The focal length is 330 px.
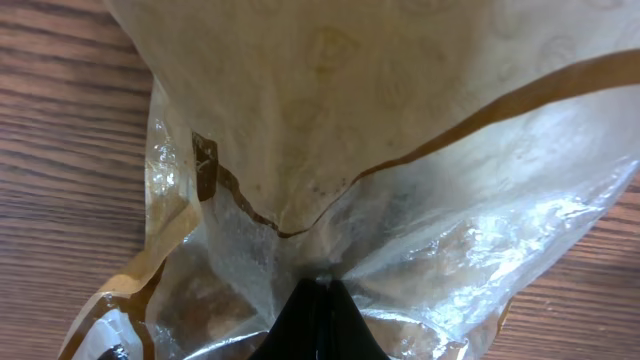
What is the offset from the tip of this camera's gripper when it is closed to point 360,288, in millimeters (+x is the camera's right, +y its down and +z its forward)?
(13, -2, 1)

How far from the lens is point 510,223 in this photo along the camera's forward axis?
0.092 metres

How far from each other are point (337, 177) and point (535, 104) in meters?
0.054

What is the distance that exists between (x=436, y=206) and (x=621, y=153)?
0.050m

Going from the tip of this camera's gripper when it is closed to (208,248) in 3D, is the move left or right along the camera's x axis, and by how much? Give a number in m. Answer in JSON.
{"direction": "left", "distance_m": 0.034}

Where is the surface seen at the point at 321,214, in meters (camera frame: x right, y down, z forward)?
(0.000, 0.009, 0.091)

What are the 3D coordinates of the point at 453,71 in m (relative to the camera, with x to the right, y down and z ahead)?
(0.032, -0.027, 0.079)

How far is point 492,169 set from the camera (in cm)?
8.8

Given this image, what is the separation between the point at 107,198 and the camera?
0.341ft

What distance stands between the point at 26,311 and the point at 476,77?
18.3 centimetres

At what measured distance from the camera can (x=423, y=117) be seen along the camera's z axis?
0.277 feet

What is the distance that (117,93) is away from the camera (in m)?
0.088

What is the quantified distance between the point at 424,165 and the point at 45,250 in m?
0.133

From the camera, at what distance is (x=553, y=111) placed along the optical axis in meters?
0.082

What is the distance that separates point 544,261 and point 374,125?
0.233ft

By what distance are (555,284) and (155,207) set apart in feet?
0.469

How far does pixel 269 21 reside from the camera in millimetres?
76

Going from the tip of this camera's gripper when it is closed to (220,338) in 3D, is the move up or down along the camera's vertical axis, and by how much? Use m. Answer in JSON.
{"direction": "down", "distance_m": 0.020}

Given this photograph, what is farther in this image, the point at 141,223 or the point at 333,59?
the point at 141,223

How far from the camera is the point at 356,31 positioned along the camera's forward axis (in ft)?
0.247

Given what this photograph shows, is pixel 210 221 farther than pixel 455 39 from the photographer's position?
Yes

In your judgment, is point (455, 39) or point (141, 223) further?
point (141, 223)

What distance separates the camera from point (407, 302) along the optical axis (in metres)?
0.100

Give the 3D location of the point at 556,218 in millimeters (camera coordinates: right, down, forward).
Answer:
(67, 11, 92)

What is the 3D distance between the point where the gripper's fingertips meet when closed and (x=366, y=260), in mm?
18
